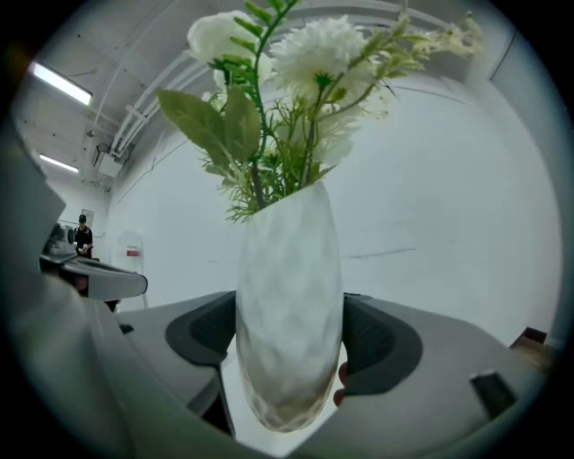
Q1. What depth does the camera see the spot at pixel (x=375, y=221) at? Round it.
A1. About 54 cm

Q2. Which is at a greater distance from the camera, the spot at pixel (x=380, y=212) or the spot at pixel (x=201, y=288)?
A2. The spot at pixel (x=201, y=288)

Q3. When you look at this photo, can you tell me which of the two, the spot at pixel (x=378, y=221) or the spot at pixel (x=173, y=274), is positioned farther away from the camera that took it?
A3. The spot at pixel (x=173, y=274)

